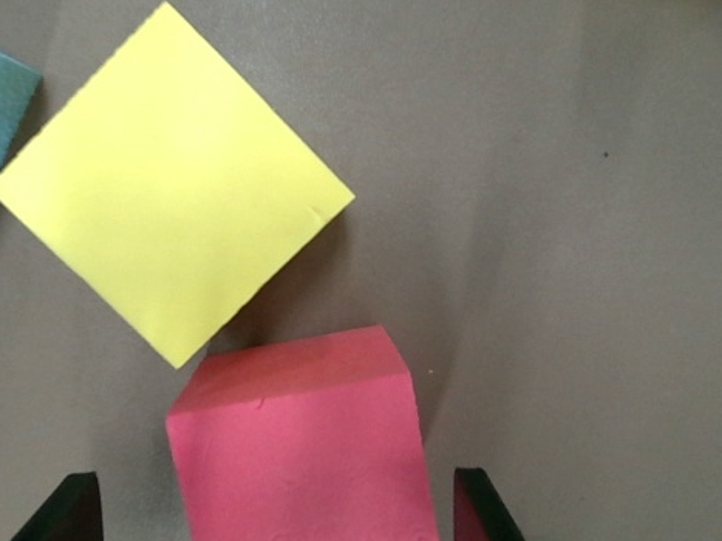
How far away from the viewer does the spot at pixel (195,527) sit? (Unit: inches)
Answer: approximately 5.8 inches
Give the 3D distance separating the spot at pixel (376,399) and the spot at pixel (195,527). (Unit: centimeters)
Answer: approximately 5.5 centimeters
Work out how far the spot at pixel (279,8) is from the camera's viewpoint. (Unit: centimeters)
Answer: approximately 19.2 centimeters
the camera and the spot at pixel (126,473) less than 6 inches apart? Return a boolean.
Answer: false
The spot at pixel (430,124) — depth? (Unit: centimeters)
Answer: approximately 20.1 centimeters
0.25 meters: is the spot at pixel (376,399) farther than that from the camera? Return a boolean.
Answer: false
